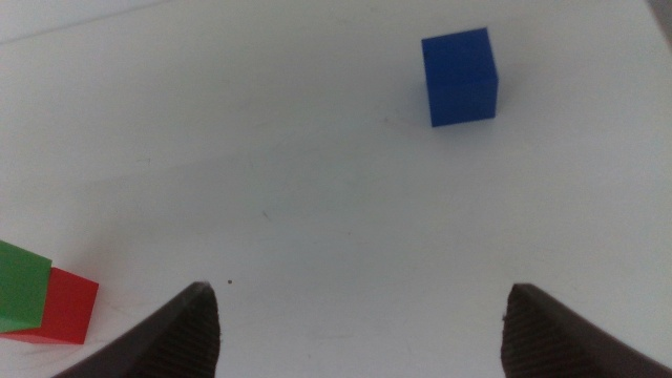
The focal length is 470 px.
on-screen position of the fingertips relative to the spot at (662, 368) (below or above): above
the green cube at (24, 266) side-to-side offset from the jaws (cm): left 22.5
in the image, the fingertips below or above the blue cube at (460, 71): below
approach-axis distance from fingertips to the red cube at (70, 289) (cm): 22.4
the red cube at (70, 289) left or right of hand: left
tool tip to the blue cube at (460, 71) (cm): 28.4
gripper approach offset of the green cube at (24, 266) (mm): 192
